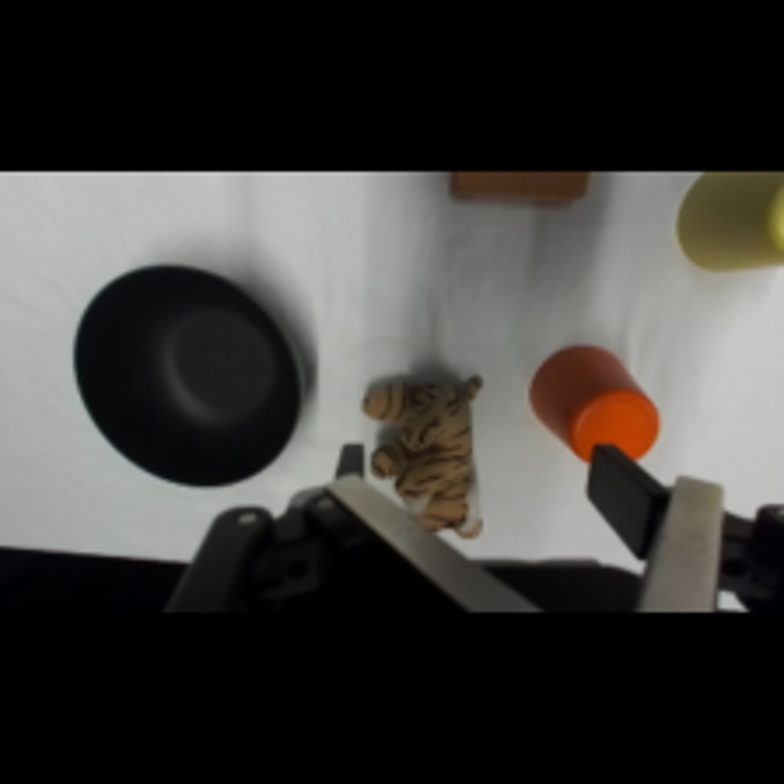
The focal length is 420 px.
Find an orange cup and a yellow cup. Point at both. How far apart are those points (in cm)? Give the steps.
Orange cup: at (593, 404), depth ≈ 27.2 cm
Yellow cup: at (736, 218), depth ≈ 25.5 cm
Difference in the image plane ≈ 13.7 cm
Depth difference = 27.2 − 25.5 = 1.7 cm
Distance = √(difference in the image plane² + depth difference²) = √(13.7² + 1.7²) = 13.8 cm
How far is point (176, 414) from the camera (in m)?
0.378
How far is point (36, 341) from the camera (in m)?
0.384
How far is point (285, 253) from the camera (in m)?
0.340
